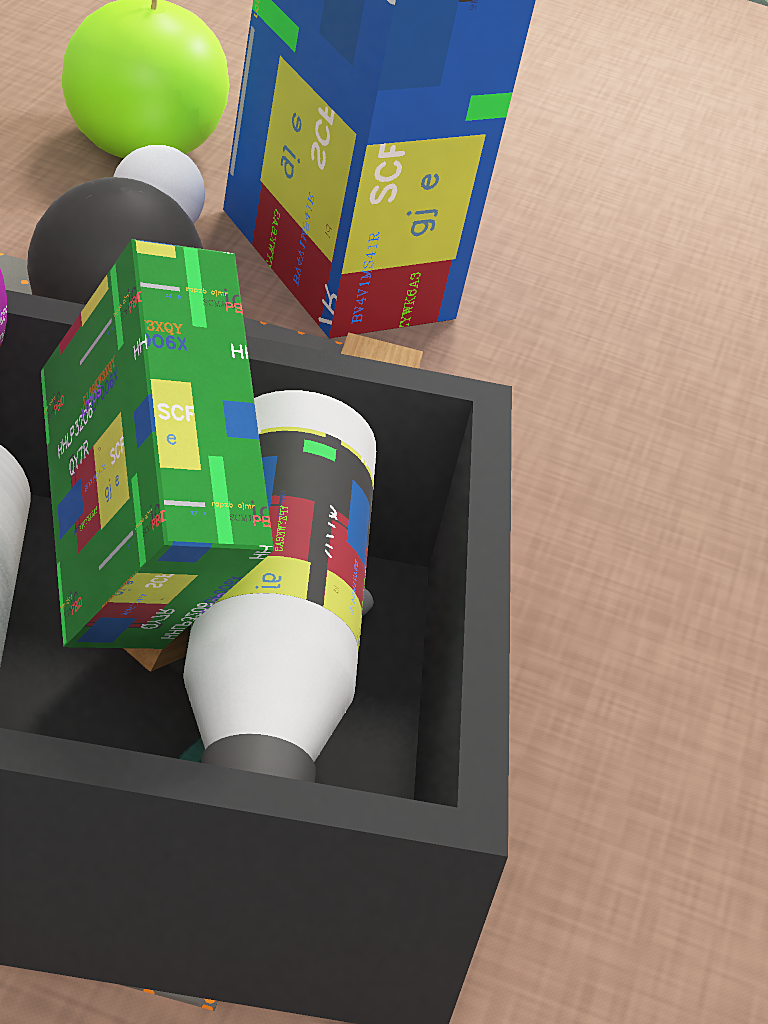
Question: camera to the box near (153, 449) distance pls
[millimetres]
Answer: 429 mm

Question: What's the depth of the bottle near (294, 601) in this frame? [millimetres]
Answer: 463 mm

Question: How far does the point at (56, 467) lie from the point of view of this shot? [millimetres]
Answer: 493 mm

